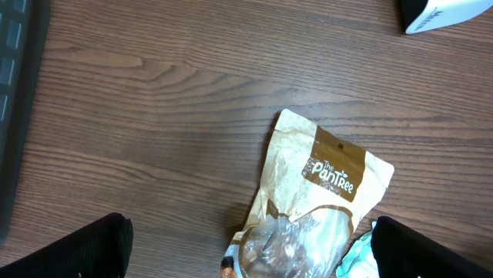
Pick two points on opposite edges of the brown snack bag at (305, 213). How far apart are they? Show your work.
Real size ≈ 11.3 cm
Edge pixels: (257, 195), (352, 232)
Size in pixels = √((352 − 257)² + (232 − 195)²) = 102 px
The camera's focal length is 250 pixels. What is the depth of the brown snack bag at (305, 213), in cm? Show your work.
Distance = focal length × real size / size in pixels = 250 × 11.3 / 102 = 27.7 cm
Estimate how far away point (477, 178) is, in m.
0.295
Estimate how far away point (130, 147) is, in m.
0.296
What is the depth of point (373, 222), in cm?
29.6
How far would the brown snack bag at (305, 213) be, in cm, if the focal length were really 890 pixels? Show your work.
Distance = focal length × real size / size in pixels = 890 × 11.3 / 102 = 98.6 cm
